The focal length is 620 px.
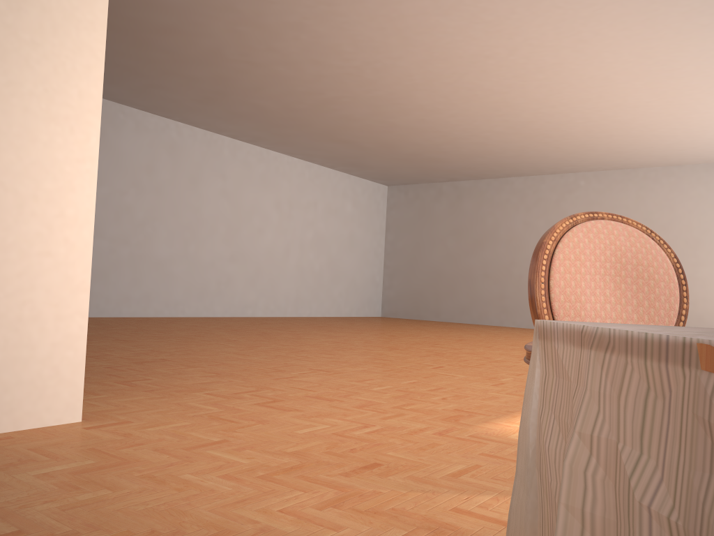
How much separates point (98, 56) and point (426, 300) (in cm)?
1534

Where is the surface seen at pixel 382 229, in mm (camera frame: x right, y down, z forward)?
(773, -1383, 18777)

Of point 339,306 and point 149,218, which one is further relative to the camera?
point 339,306

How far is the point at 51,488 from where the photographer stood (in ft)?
6.73

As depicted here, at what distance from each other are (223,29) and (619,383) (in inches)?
325

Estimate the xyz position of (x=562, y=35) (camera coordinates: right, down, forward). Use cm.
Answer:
(254, -296, 765)

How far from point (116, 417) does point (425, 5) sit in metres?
5.78

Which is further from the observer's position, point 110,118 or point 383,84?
point 110,118

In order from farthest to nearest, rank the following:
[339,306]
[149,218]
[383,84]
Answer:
[339,306]
[149,218]
[383,84]

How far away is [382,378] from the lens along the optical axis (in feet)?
16.9

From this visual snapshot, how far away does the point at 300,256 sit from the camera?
15.8 m

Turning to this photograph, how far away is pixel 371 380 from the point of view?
16.5 ft

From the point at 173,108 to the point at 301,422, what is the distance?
985cm

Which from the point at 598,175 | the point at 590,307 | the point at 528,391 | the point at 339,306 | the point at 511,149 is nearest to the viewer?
the point at 528,391

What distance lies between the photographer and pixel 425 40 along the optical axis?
7.98 meters

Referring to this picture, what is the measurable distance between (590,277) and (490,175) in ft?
51.2

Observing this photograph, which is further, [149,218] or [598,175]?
[598,175]

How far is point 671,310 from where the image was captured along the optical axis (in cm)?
143

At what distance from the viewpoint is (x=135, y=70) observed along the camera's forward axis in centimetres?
973

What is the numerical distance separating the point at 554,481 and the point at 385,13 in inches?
287

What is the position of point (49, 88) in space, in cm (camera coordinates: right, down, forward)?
(-142, -87, 287)

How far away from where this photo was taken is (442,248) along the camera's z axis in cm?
1772

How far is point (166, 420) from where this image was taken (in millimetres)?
3161
